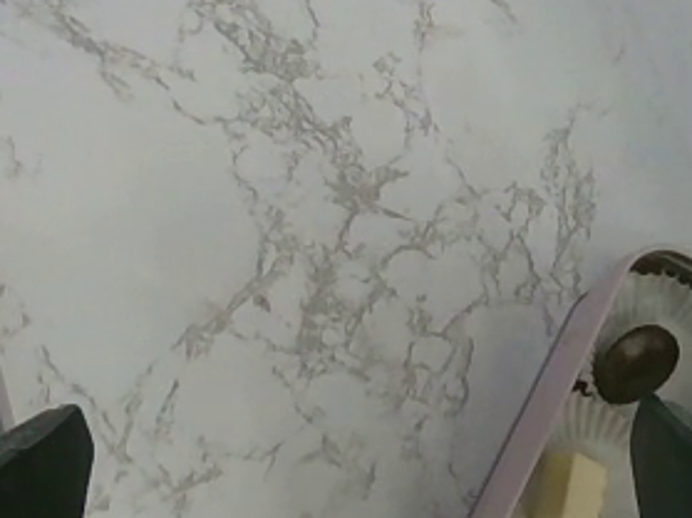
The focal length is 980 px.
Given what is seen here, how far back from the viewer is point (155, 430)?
371mm

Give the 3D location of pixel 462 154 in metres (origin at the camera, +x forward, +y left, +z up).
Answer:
(0.422, -0.050, 0.044)

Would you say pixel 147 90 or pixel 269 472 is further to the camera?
pixel 147 90

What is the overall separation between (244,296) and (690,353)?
0.589 ft

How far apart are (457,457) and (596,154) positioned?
0.488ft

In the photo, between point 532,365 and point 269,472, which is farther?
point 532,365

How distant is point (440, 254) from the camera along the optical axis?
40.6cm

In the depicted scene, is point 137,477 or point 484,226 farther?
point 484,226

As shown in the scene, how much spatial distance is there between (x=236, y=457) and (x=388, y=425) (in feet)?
0.197

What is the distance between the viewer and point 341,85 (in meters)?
0.427

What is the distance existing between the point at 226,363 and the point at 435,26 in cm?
18.0

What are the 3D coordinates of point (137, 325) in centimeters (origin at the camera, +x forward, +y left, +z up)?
(38.4, 8.2, -2.7)

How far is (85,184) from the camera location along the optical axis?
15.78 inches

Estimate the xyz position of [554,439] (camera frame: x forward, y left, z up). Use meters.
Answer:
(0.354, -0.077, -0.067)

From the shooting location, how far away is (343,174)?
1.356ft

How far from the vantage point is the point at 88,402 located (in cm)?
37.2

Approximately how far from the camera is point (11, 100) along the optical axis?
1.345 ft

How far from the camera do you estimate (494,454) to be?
38.0cm

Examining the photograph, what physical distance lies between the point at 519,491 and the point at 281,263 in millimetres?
137

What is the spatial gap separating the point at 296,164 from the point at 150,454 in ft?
0.439

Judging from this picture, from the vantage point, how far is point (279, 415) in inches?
14.86
